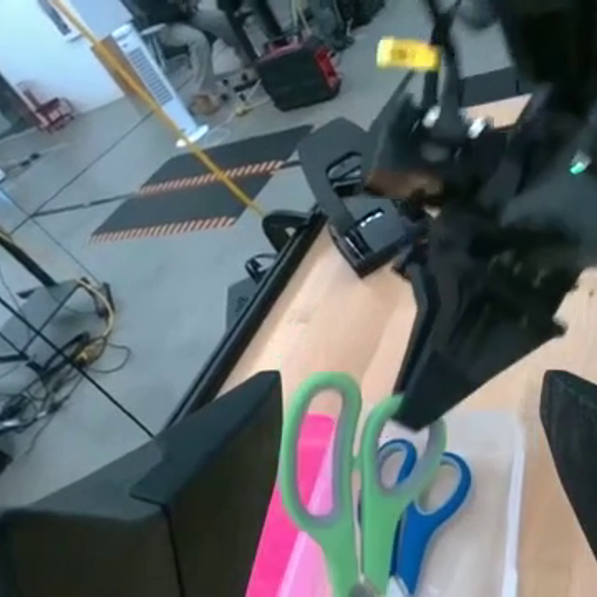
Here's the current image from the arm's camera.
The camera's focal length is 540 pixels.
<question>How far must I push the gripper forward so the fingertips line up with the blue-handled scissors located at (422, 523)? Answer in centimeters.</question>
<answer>17.2 cm</answer>
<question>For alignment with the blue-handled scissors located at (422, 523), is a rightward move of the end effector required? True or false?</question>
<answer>true</answer>
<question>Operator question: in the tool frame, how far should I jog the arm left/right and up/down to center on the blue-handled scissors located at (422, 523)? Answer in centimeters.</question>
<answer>right 2.5 cm, then down 18.8 cm</answer>
